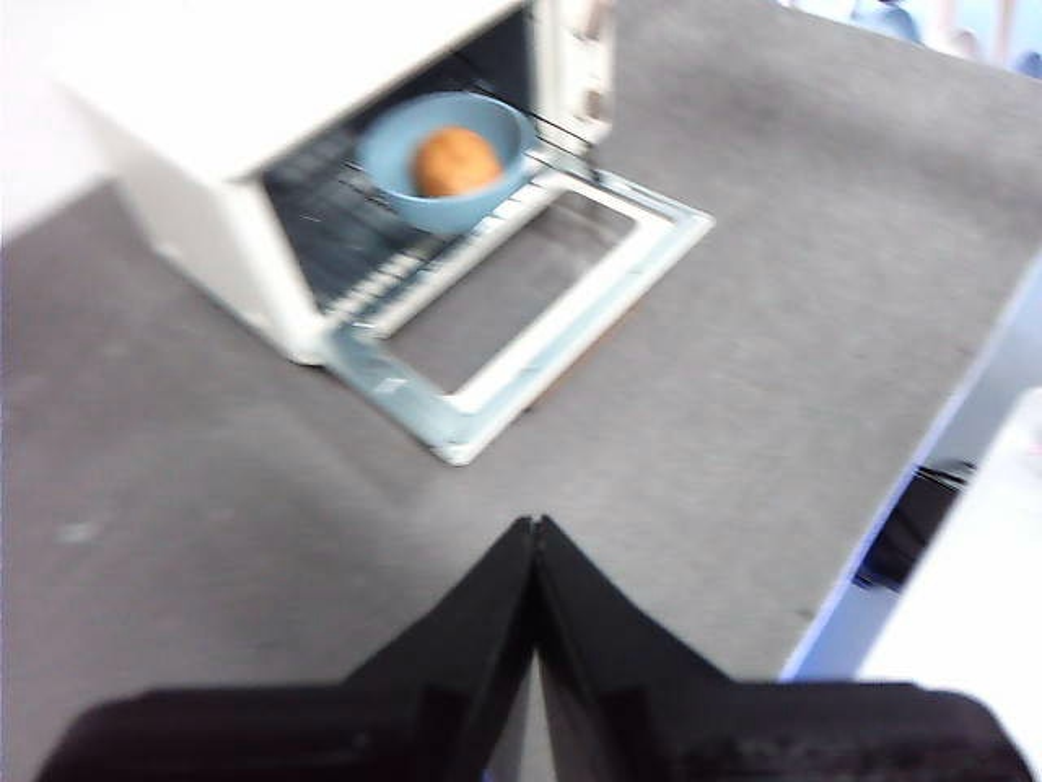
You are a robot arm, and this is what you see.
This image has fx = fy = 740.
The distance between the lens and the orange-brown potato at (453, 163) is 0.557 m.
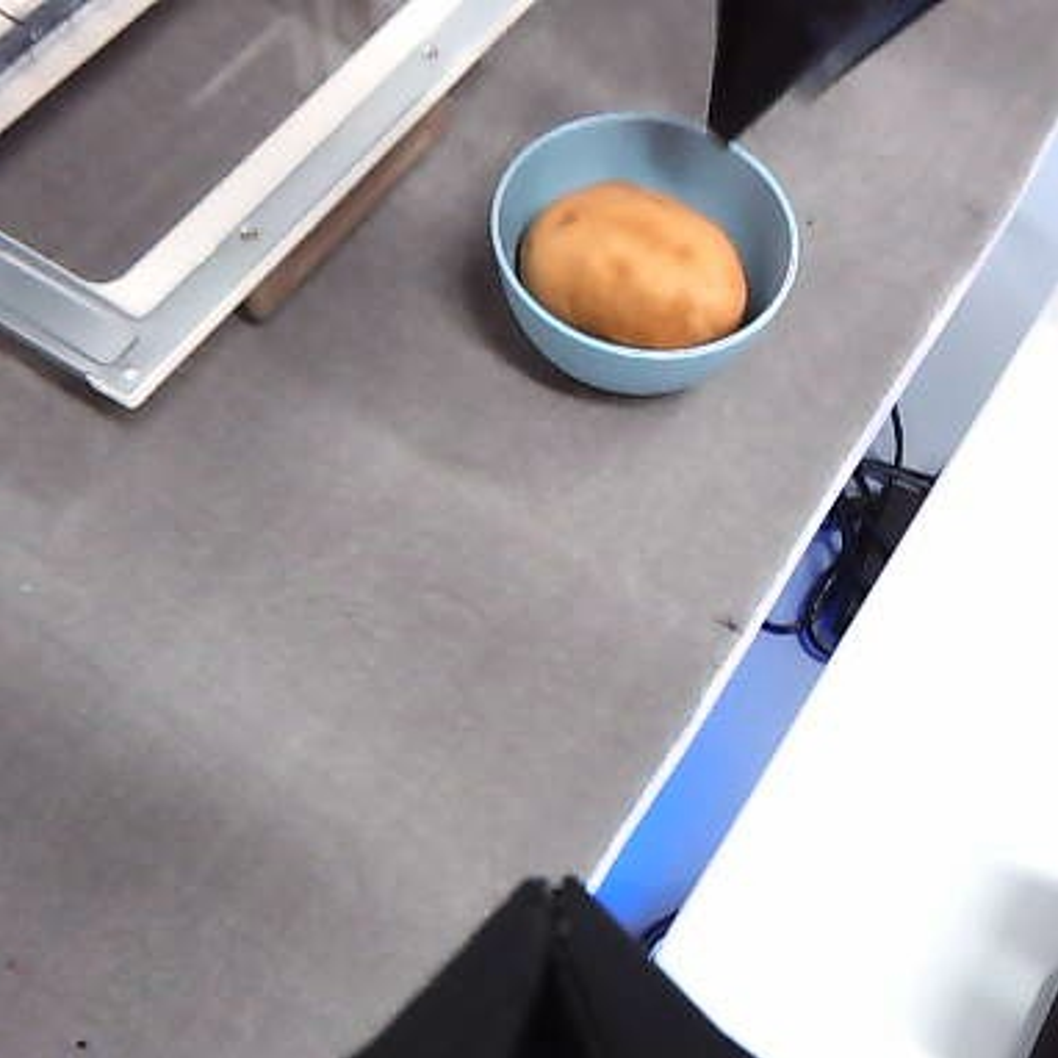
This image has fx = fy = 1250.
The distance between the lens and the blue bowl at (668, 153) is 0.518 m.
